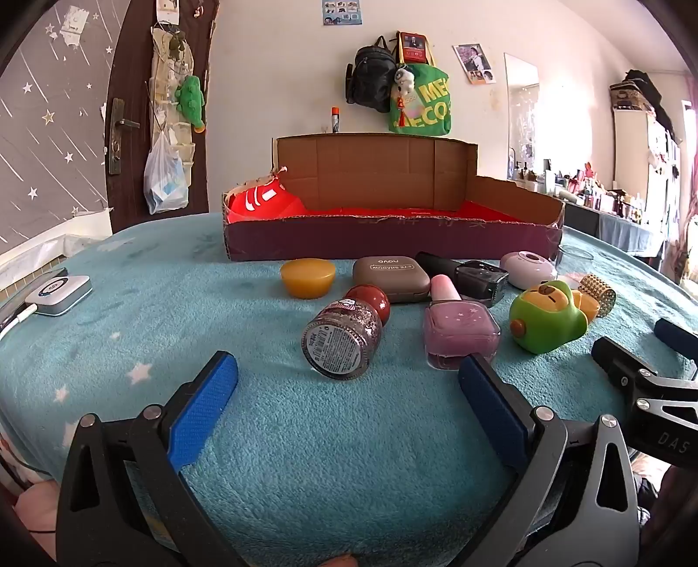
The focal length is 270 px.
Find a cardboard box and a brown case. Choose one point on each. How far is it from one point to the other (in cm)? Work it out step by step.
Cardboard box: pixel (374, 193), depth ≈ 46.3 cm
Brown case: pixel (403, 280), depth ≈ 16.5 cm
Offset in the image plane ≈ 15.3 cm
Depth offset = 46.3 - 16.5 = 29.8 cm
Total distance = √(offset in the image plane² + depth offset²) = √(15.3² + 29.8²) = 33.5 cm
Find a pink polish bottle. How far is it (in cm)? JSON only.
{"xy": [459, 327], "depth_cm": 11.1}
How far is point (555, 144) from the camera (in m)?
1.258
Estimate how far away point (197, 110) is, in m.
0.858
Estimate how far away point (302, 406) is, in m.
0.093
